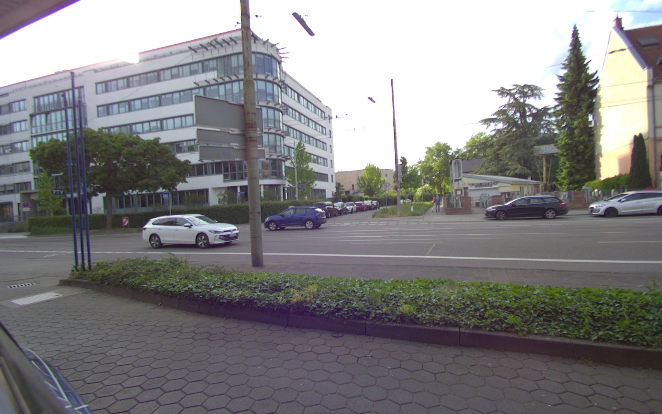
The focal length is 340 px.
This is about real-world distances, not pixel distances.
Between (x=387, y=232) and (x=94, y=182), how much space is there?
2650 cm

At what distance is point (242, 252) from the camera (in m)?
13.5

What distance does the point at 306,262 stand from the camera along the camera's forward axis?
34.5 feet

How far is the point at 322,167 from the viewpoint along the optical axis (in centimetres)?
6769

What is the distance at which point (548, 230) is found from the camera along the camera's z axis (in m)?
14.8

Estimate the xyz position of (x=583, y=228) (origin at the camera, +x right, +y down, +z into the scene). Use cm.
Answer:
(1083, 95, 1448)

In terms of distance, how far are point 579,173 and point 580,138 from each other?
152 inches

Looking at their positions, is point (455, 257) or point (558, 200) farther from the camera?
point (558, 200)

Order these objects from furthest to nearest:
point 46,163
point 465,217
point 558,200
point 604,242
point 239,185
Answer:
point 239,185, point 46,163, point 465,217, point 558,200, point 604,242

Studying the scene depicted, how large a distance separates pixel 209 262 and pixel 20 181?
60425 millimetres

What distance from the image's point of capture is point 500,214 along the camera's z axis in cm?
2318

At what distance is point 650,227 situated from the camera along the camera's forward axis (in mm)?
13892

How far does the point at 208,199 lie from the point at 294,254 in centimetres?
3324

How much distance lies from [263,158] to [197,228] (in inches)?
286

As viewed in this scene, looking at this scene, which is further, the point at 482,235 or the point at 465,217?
the point at 465,217

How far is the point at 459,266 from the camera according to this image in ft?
29.0

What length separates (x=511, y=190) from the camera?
40.5m

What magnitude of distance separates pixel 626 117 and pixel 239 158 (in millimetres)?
35770

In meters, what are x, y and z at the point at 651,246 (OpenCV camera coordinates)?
(9.11, 1.11, 9.61)

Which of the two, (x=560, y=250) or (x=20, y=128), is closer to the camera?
(x=560, y=250)

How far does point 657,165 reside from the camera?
26204 mm

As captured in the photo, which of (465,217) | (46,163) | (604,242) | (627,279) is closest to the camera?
(627,279)

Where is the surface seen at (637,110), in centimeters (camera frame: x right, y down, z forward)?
(2537, -758, 2804)
